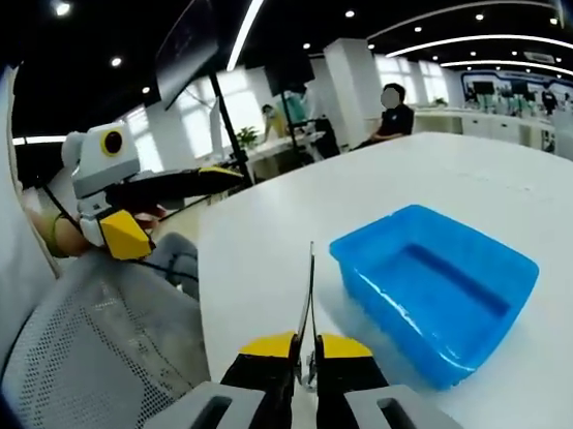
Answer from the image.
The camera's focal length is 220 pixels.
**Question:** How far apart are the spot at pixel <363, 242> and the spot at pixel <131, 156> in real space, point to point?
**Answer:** About 260 millimetres

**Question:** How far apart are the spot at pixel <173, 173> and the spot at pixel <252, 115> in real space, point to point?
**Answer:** About 4105 millimetres

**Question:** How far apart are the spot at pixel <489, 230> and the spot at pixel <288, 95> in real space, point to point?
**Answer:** About 1907 millimetres

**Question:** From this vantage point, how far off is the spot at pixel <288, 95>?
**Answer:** About 1749 millimetres

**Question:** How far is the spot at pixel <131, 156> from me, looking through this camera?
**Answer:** About 184 millimetres

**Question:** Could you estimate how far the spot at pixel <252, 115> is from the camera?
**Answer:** About 3829 millimetres

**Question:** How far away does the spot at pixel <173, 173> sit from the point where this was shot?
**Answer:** About 200 millimetres

